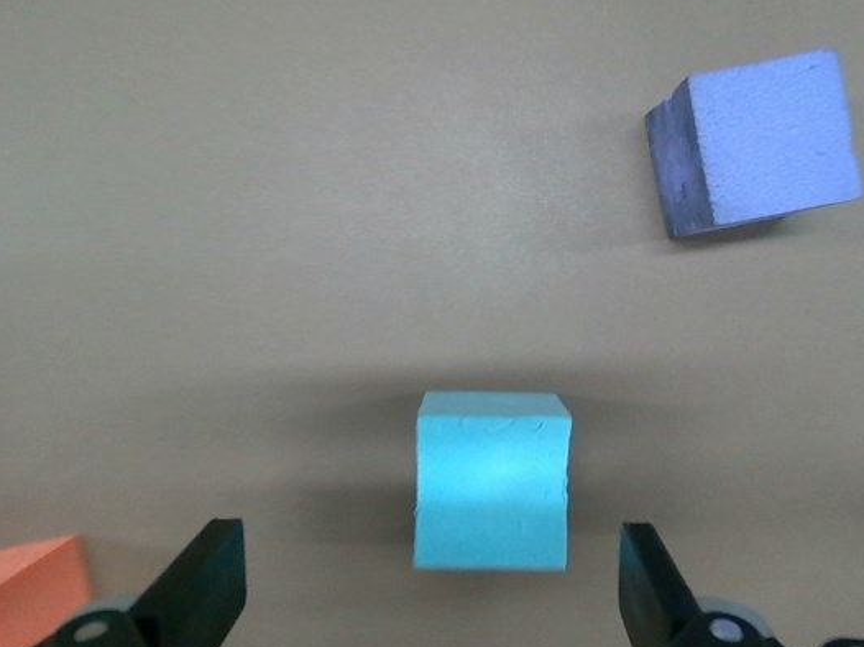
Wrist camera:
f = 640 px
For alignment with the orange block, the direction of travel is left.
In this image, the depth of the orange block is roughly 0.26 m.
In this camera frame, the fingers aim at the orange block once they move down.
